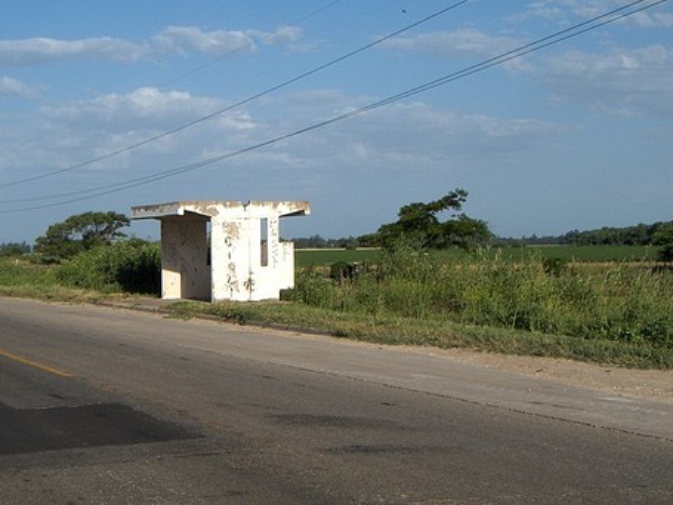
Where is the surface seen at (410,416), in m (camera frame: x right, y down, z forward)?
(0.85, 1.90, 11.29)

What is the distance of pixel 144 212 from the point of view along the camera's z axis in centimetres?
3415

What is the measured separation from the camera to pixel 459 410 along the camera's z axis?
1179 centimetres

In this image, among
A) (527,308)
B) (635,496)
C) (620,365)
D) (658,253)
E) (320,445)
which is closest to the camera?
(635,496)

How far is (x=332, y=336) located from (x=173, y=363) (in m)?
5.68

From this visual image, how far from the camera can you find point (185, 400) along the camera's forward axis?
12282 millimetres

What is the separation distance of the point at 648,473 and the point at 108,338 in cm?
1506

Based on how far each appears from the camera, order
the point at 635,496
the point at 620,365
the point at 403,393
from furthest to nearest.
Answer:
the point at 620,365 > the point at 403,393 > the point at 635,496

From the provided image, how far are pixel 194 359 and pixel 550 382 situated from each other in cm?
634

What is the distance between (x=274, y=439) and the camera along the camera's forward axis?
9866mm

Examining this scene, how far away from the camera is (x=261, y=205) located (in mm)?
31801

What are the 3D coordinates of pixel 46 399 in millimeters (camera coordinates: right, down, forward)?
(-3754, 1897, 12490)

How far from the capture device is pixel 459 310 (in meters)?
24.6

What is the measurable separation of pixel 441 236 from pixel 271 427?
152ft

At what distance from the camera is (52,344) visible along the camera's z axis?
65.4 feet

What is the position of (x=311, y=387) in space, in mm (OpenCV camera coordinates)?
(-355, 1895, 13706)

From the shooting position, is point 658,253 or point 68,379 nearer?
point 68,379

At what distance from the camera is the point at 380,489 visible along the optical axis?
308 inches

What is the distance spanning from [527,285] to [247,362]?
9.35m

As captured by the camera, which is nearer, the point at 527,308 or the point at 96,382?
the point at 96,382

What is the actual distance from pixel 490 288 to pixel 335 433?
595 inches

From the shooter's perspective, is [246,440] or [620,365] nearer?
[246,440]

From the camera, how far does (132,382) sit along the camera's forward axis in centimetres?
1396
